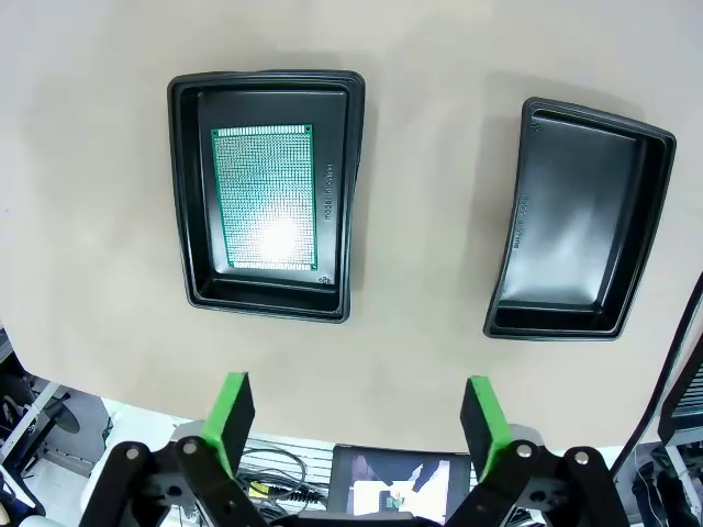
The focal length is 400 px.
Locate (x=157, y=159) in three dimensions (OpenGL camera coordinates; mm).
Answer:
(-162, 96, -293)

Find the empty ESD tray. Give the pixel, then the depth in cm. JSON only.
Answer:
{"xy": [582, 220], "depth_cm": 28.4}

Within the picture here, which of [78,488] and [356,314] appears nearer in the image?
[356,314]

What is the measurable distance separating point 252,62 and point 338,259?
16.9 cm

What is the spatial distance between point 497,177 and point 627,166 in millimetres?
119

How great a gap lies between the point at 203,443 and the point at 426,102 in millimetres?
251

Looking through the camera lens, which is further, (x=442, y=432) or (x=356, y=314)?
(x=442, y=432)

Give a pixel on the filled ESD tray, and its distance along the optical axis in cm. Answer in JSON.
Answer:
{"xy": [181, 187], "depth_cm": 27.4}

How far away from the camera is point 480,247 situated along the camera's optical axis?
30.7 cm

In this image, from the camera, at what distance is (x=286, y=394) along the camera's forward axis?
1.324 ft

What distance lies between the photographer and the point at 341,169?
11.27 inches

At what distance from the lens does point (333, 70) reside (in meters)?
0.229

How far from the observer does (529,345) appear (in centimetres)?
34.7

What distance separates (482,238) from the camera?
30.2cm

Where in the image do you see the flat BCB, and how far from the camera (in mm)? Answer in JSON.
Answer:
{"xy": [266, 197], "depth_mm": 302}

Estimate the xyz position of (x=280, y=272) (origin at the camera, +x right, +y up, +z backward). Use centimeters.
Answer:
(-6.0, 0.1, -33.4)

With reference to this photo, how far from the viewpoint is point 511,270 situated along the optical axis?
0.312 metres

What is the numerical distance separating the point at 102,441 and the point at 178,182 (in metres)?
2.728

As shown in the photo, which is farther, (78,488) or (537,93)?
(78,488)

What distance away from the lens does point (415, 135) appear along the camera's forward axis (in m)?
0.270
